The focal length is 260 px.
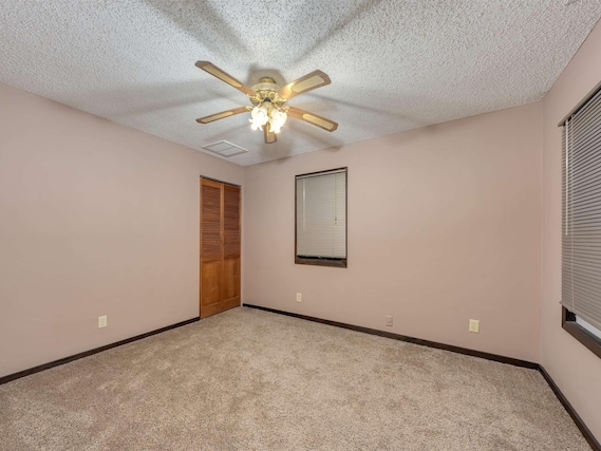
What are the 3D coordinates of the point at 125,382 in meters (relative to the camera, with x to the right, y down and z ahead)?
(-1.47, 1.32, 2.13)

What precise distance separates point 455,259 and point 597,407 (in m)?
1.47

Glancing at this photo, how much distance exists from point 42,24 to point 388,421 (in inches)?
130

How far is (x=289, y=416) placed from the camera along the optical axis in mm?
1769

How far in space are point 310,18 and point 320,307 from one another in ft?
10.9

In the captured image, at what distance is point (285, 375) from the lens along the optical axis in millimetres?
2303

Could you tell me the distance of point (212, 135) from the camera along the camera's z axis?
10.7 ft

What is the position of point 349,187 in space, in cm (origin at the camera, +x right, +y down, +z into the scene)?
(67, -52, 352)

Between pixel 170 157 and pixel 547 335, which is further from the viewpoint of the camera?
pixel 170 157

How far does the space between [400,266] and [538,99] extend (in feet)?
6.76

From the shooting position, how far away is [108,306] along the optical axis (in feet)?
9.13

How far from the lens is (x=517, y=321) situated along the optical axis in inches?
98.2

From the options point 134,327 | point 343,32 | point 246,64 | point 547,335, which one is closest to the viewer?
point 343,32

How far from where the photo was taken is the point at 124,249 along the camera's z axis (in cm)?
295

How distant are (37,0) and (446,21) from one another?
2266 mm

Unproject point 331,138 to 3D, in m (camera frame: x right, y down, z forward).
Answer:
(0.40, -1.14, 3.37)

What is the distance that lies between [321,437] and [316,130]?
2.88 metres

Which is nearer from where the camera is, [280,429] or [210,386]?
[280,429]

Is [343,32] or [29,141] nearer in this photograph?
[343,32]

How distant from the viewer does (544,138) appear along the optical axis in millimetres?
2366

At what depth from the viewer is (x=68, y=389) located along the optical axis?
202 cm

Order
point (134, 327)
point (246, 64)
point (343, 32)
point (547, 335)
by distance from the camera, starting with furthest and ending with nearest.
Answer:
point (134, 327) > point (547, 335) > point (246, 64) > point (343, 32)

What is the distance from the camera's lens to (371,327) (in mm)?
3318
